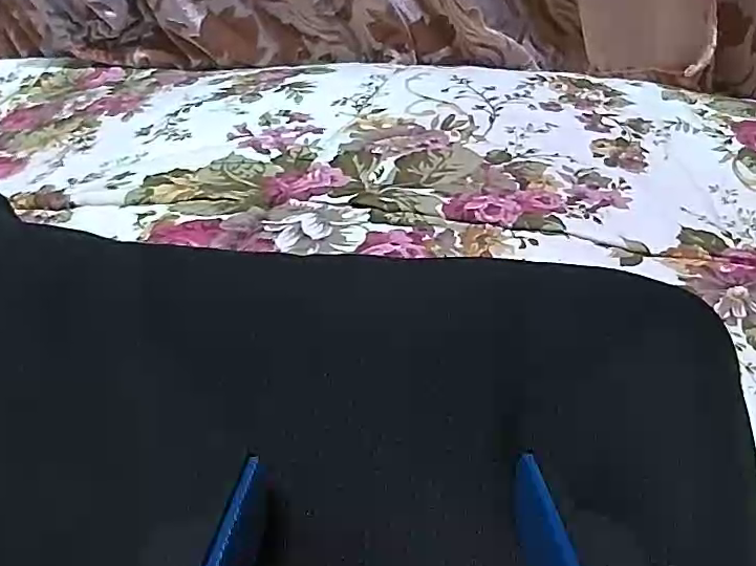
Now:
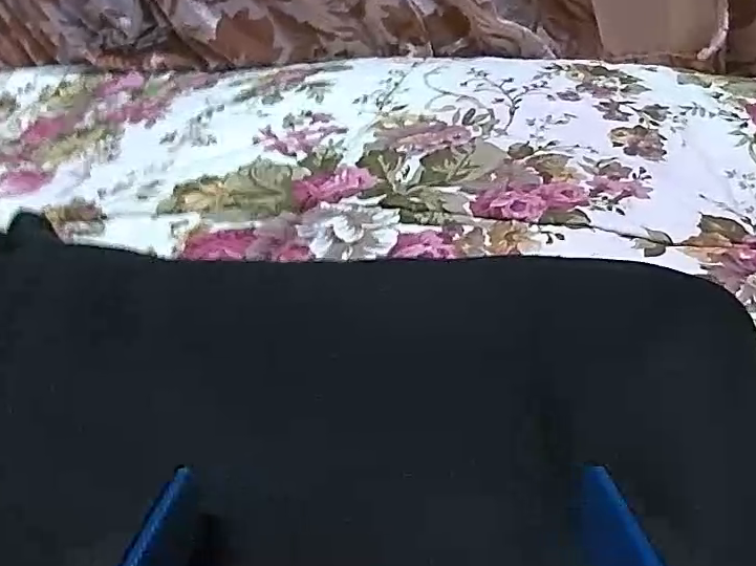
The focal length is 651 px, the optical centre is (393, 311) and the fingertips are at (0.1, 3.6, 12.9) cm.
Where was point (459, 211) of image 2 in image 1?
[432, 212]
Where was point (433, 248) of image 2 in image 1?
[402, 248]
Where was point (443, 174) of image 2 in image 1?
[417, 176]
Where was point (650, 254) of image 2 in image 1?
[627, 262]
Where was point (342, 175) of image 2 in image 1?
[315, 173]
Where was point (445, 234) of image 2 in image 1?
[415, 234]
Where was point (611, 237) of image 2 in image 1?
[587, 244]
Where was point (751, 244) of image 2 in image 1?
[731, 258]
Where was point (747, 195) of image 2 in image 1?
[729, 210]
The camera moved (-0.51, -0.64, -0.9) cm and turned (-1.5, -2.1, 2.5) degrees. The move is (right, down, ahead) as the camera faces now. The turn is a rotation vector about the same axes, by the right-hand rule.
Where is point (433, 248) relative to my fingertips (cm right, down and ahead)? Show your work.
Match in image 1: (402, 248)
Lens distortion: small
Without the rotation = (402, 248) rotated by (1.5, 2.1, -2.5) degrees = (423, 230)
Disparity in y = 230 - 248 = -18 px
Pixels from centre = 230 - 311 = -81 px
Depth = (focal length * move down - pixels from centre * move ahead) / disparity = (651 * (-0.64) - (-81) * (-0.9)) / (-18) = (-416.64 - 72.9) / (-18) = -489.54 / (-18) = 27.2 cm
Right of the camera = (x - centre x) * depth / focal length = (433 - 393) * 27.2 / 651 = 1.7 cm
Down from the camera = (y - centre y) * depth / focal length = (248 - 311) * 27.2 / 651 = -2.6 cm
Offset = (right, down, depth) - fingertips = (1.7, -2.6, 27.2) - (0.1, 3.6, 12.9) = (1.6, -6.2, 14.3) cm
Is that point where the fingertips would close? no
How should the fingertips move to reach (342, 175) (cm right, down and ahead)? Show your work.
Match in image 1: (315, 173)
Lens distortion: small
Without the rotation = (315, 173) rotated by (1.5, 2.1, -2.5) degrees = (332, 159)
Disparity in y = 159 - 175 = -16 px
Pixels from centre = 159 - 311 = -152 px
Depth = (focal length * move down - pixels from centre * move ahead) / disparity = (651 * (-0.64) - (-152) * (-0.9)) / (-16) = (-416.64 - 136.8) / (-16) = -553.44 / (-16) = 34.6 cm
Right of the camera = (x - centre x) * depth / focal length = (342 - 393) * 34.6 / 651 = -2.7 cm
Down from the camera = (y - centre y) * depth / focal length = (175 - 311) * 34.6 / 651 = -7.2 cm
Offset = (right, down, depth) - fingertips = (-2.7, -7.2, 34.6) - (0.1, 3.6, 12.9) = (-2.8, -10.8, 21.7) cm
Is that point where the fingertips would close? no
